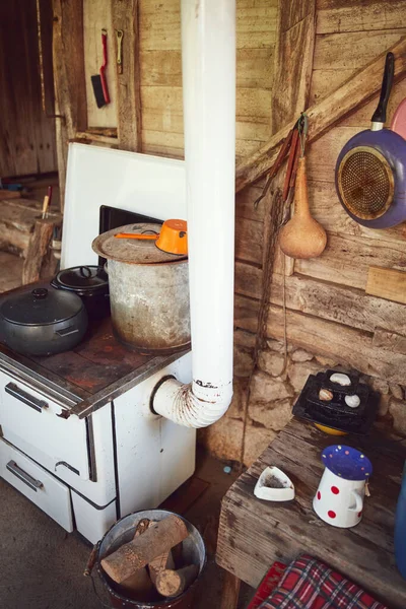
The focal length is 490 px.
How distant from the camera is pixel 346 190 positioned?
1798 mm

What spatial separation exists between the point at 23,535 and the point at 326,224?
212 centimetres

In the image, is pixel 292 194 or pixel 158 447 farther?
pixel 158 447

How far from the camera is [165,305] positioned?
2148 mm

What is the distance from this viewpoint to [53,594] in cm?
221

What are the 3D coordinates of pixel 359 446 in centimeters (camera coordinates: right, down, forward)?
(65, 59, 203)

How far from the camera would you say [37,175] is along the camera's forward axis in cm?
577

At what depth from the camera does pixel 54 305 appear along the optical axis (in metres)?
2.20

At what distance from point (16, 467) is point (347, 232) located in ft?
6.68

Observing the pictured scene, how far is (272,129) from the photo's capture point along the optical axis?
2.14 meters

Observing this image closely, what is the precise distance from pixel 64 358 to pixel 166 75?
1.52m

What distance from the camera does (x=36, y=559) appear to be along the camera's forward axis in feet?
7.72

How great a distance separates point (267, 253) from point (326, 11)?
3.26 ft

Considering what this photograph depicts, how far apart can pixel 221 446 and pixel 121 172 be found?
1.70 metres

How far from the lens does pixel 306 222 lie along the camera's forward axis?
2.03m

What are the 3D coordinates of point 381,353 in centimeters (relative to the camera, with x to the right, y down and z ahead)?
(77, 21, 210)

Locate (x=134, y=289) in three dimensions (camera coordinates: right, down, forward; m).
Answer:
(-0.30, -0.06, 2.11)

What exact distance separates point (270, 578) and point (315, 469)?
45 cm

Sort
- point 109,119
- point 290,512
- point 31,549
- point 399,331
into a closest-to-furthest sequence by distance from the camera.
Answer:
point 290,512 < point 399,331 < point 31,549 < point 109,119

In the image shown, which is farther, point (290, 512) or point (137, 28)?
point (137, 28)

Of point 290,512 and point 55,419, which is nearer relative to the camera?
point 290,512

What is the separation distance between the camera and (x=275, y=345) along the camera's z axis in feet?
8.13

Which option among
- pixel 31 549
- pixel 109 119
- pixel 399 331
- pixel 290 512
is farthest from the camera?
pixel 109 119
